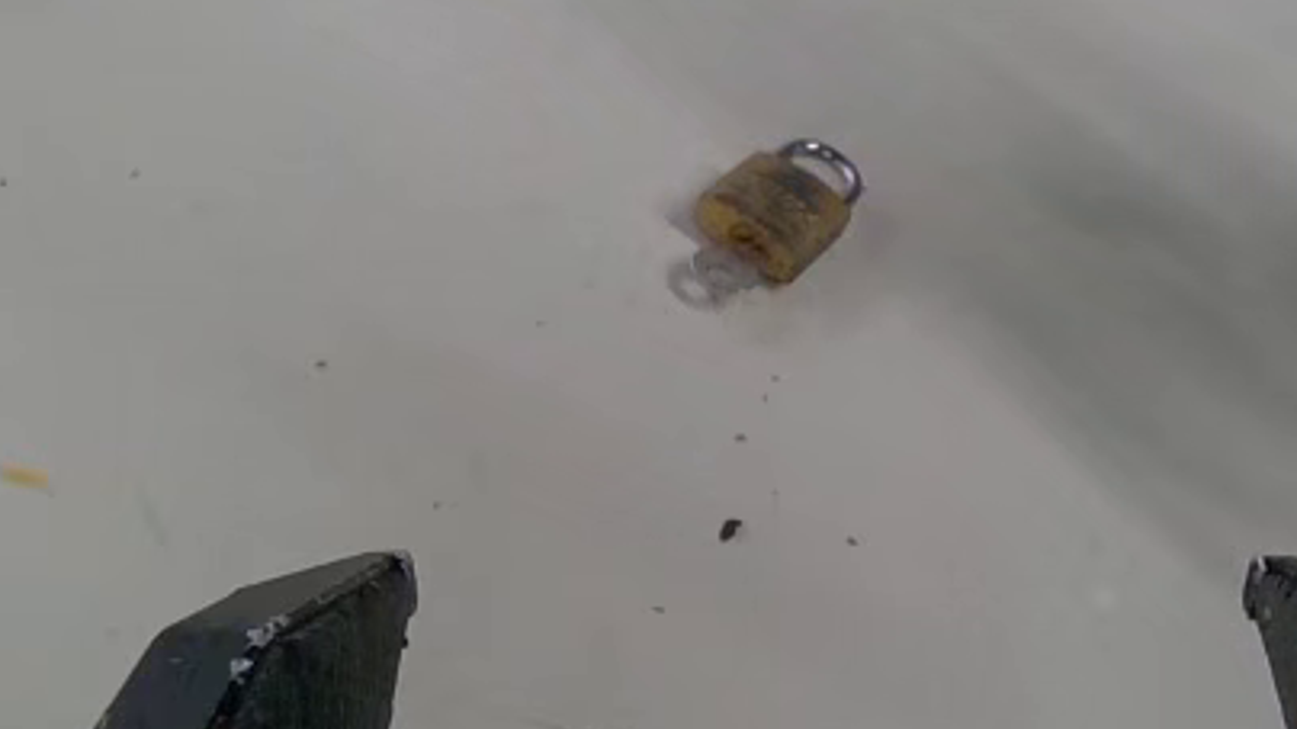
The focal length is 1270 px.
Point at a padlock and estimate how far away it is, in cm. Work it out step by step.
Position in the image: (778, 213)
Endpoints: (742, 165), (826, 249)
Apparent size = √((826 - 742)² + (249 - 165)²) = 119 px
Real size ≈ 2.3 cm
Distance from the camera = focal length · real size / apparent size = 1270 · 2.3 / 119 = 24.5 cm
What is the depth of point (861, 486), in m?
0.21
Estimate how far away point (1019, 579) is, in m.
0.21
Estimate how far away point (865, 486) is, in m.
0.21
